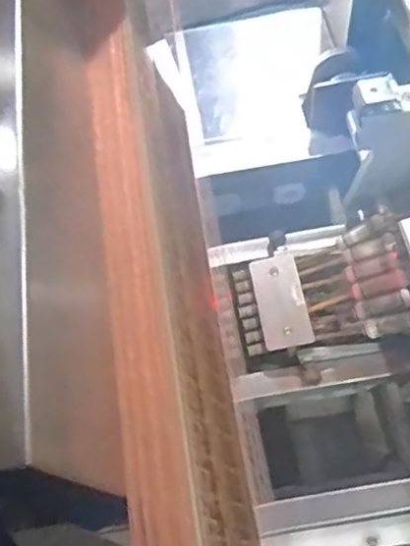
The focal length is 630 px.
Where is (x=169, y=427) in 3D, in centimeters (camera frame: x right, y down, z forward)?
(-2.1, 9.2, 36.8)

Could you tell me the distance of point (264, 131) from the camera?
926 millimetres

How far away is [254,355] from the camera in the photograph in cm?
73.8

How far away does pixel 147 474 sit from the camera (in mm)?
358

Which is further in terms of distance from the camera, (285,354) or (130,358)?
(285,354)

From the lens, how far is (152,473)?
358 millimetres

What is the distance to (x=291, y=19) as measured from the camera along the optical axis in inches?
40.03

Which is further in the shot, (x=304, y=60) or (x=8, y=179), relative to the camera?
(x=304, y=60)

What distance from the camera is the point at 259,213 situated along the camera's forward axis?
93.7cm

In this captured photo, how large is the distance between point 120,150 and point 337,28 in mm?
696

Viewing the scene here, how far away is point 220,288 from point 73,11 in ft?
1.218

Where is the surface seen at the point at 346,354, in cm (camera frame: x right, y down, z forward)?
(16.6, 9.5, 73.4)

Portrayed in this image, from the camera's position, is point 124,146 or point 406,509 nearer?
point 124,146

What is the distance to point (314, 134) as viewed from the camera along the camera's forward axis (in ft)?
2.984

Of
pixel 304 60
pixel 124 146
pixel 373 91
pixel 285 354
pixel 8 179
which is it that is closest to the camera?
pixel 8 179

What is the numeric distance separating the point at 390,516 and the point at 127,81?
51.2 centimetres

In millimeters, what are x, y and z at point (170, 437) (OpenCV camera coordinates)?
(-20, 96, 364)

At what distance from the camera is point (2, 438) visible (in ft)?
0.863

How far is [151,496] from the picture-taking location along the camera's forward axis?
352mm

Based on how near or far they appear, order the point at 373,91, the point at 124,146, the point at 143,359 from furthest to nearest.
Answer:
the point at 373,91 → the point at 124,146 → the point at 143,359

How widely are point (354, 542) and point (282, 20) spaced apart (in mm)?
780

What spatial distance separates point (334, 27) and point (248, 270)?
19.77 inches

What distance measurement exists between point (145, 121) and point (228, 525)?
33.0 centimetres
